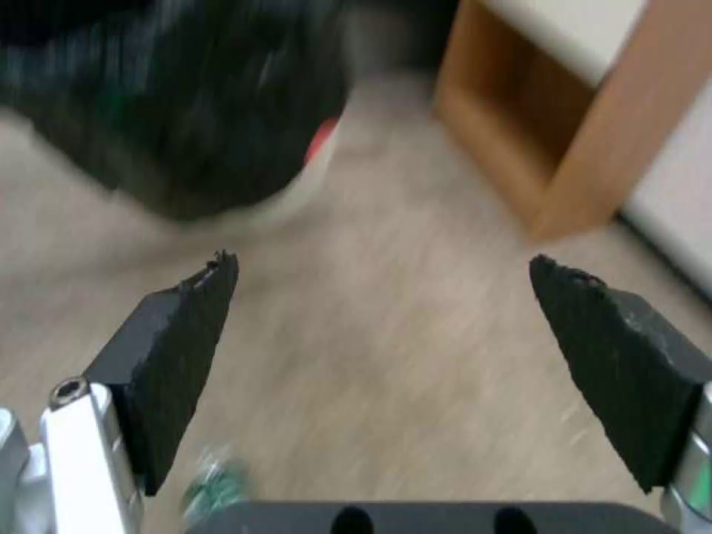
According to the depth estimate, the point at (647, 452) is 79 millimetres from the camera.
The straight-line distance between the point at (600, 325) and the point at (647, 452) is 24 millimetres.
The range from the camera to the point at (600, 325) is 92 millimetres.
